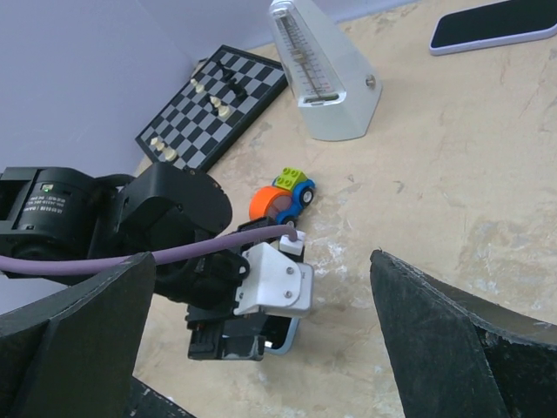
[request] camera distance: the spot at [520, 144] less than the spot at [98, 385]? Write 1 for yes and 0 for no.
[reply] 0
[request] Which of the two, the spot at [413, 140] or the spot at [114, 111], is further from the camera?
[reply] The spot at [114, 111]
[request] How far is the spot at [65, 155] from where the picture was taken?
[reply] 0.792 meters
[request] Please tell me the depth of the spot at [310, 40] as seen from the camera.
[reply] 0.462 meters
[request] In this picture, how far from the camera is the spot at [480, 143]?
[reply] 0.438 meters
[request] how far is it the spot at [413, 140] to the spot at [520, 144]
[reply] 0.117 meters
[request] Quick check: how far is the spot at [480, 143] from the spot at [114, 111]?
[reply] 0.773 meters
